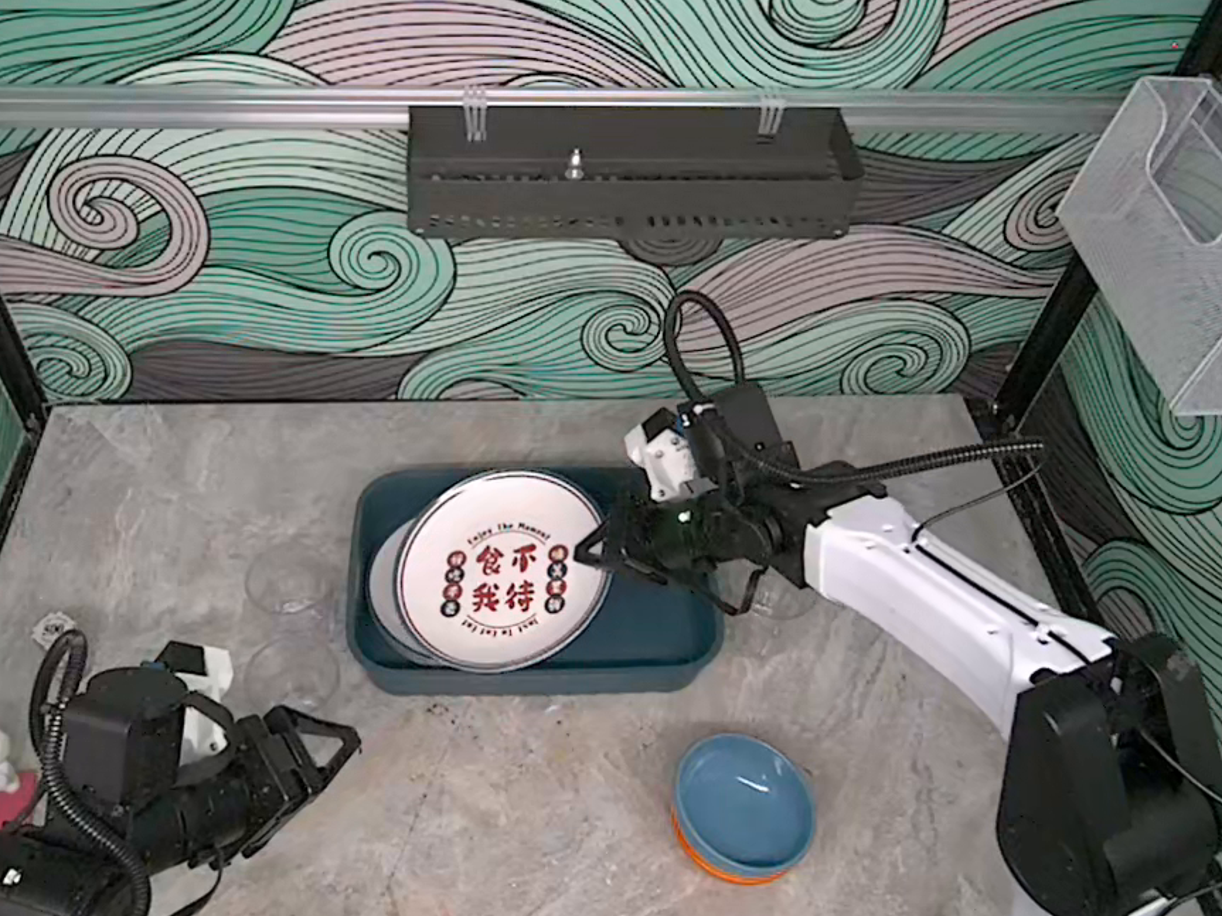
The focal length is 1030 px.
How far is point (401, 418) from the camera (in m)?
1.243
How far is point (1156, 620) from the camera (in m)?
1.039
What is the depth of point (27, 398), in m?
1.249
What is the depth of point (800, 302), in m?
1.195
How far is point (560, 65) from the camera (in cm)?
97.4
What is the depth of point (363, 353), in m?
1.241
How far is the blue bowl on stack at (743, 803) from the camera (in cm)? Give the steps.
True span ≈ 12.0 cm
Opposite edges: (675, 769), (811, 837)
Span in the image = √((811 − 675)² + (837 − 769)²) = 152 px
Depth = focal length × true span / span in the image = 1030 × 12.0 / 152 = 81.3 cm
